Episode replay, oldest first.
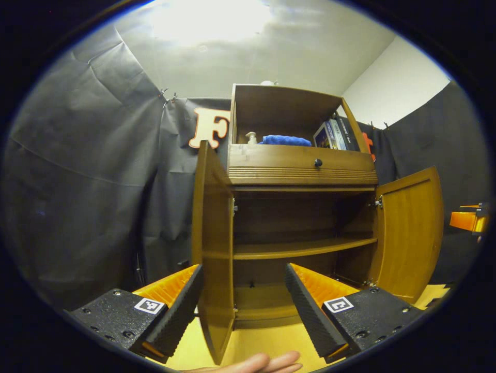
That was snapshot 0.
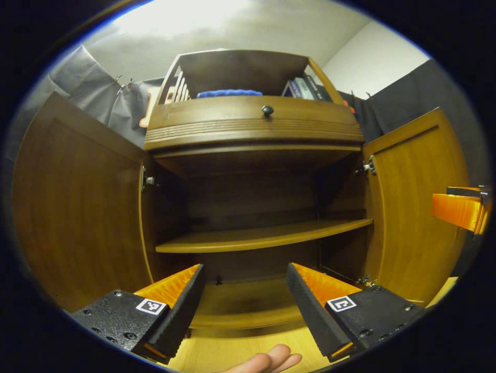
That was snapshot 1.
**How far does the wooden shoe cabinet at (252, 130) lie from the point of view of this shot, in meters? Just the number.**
0.304

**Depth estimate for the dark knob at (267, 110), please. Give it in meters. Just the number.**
0.305

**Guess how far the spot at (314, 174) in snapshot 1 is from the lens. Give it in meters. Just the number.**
0.602

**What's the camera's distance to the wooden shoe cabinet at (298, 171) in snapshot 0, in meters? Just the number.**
0.458

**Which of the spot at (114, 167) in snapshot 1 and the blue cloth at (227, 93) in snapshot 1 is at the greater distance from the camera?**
blue cloth at (227, 93) in snapshot 1

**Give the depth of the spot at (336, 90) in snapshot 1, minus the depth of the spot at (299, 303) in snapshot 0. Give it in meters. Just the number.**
0.306

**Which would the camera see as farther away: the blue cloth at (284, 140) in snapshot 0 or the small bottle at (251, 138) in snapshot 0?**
small bottle

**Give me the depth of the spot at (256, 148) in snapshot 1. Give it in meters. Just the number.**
0.307

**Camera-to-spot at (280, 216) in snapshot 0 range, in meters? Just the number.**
0.720

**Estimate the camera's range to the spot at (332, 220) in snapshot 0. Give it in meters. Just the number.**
0.713

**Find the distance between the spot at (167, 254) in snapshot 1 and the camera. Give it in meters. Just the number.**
0.321

